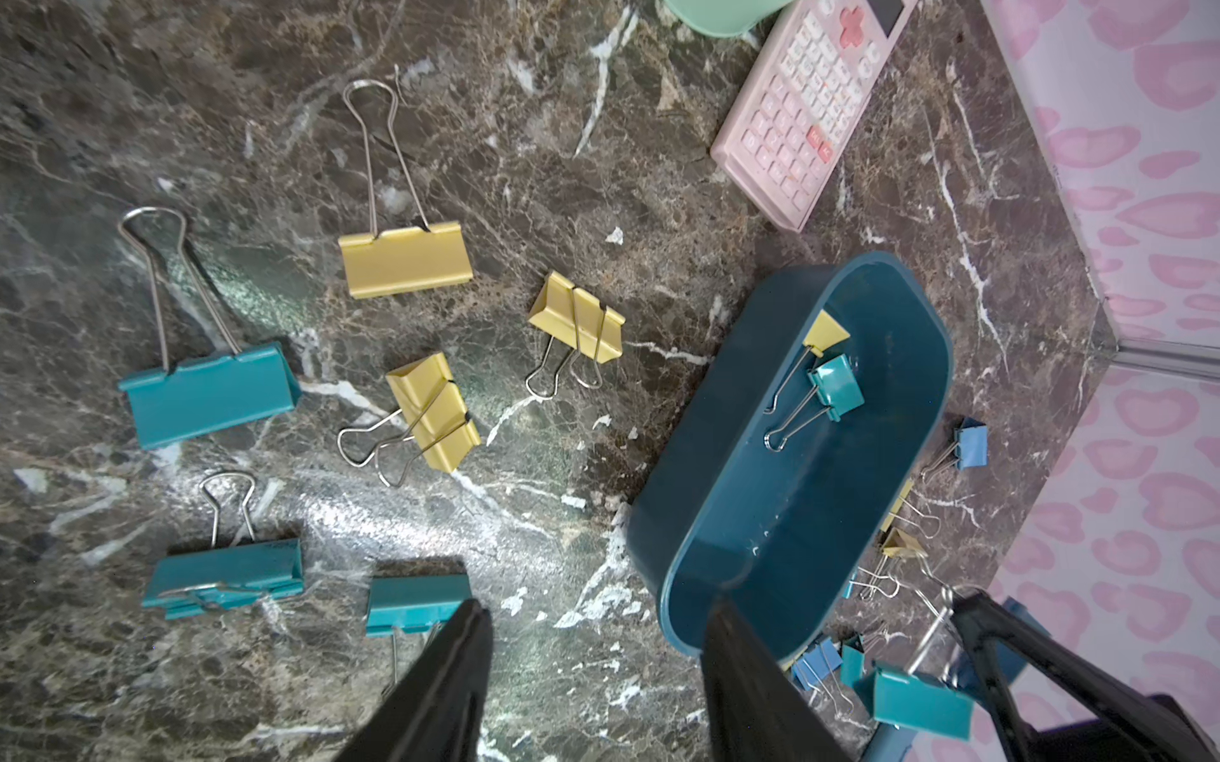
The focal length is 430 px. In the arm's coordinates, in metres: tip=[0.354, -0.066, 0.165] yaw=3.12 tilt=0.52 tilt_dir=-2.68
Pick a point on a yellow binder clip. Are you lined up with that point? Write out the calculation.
Yellow binder clip: at (413, 258)
Going straight down, the gripper lands at: (469, 423)
Error right in the picture ~ -0.020 m
Error up in the picture ~ 0.077 m
Picture right, in the arm's axes = (cos(yaw), sin(yaw)) = (cos(3.12), sin(3.12)) = (-1.000, 0.022)
Picture up, in the arm's axes = (-sin(yaw), cos(yaw)) = (-0.022, -1.000)
Move = error right * picture right + error up * picture up = -0.020 * (-1.000, 0.022) + 0.077 * (-0.022, -1.000) = (0.018, -0.077) m
Target = tip + move = (0.354, -0.066) + (0.018, -0.077) = (0.372, -0.143) m
Length of the move = sqrt(0.018**2 + (-0.077)**2) = 0.079 m
Lined up (within 0.02 m)? 0.079 >= 0.02, so no
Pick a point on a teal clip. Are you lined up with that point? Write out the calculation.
Teal clip: at (210, 580)
Going straight down, the gripper lands at: (469, 423)
Error right in the picture ~ -0.111 m
Error up in the picture ~ -0.046 m
Picture right, in the arm's axes = (cos(yaw), sin(yaw)) = (cos(3.12), sin(3.12)) = (-1.000, 0.022)
Picture up, in the arm's axes = (-sin(yaw), cos(yaw)) = (-0.022, -1.000)
Move = error right * picture right + error up * picture up = -0.111 * (-1.000, 0.022) + (-0.046) * (-0.022, -1.000) = (0.112, 0.044) m
Target = tip + move = (0.354, -0.066) + (0.112, 0.044) = (0.466, -0.022) m
Length of the move = sqrt(0.112**2 + 0.044**2) = 0.120 m
Lined up (within 0.02 m)? 0.120 >= 0.02, so no
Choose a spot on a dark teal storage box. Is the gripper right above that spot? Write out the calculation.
Dark teal storage box: at (756, 525)
Going straight down, the gripper lands at: (469, 423)
Error right in the picture ~ 0.219 m
Error up in the picture ~ -0.116 m
Picture right, in the arm's axes = (cos(yaw), sin(yaw)) = (cos(3.12), sin(3.12)) = (-1.000, 0.022)
Picture up, in the arm's axes = (-sin(yaw), cos(yaw)) = (-0.022, -1.000)
Move = error right * picture right + error up * picture up = 0.219 * (-1.000, 0.022) + (-0.116) * (-0.022, -1.000) = (-0.216, 0.121) m
Target = tip + move = (0.354, -0.066) + (-0.216, 0.121) = (0.138, 0.055) m
Length of the move = sqrt((-0.216)**2 + 0.121**2) = 0.248 m
Lined up (within 0.02 m)? 0.248 >= 0.02, so no
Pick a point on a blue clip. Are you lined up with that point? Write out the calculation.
Blue clip: at (188, 401)
Going straight down, the gripper lands at: (469, 423)
Error right in the picture ~ -0.105 m
Error up in the picture ~ 0.027 m
Picture right, in the arm's axes = (cos(yaw), sin(yaw)) = (cos(3.12), sin(3.12)) = (-1.000, 0.022)
Picture up, in the arm's axes = (-sin(yaw), cos(yaw)) = (-0.022, -1.000)
Move = error right * picture right + error up * picture up = -0.105 * (-1.000, 0.022) + 0.027 * (-0.022, -1.000) = (0.104, -0.029) m
Target = tip + move = (0.354, -0.066) + (0.104, -0.029) = (0.458, -0.095) m
Length of the move = sqrt(0.104**2 + (-0.029)**2) = 0.108 m
Lined up (within 0.02 m)? 0.108 >= 0.02, so no
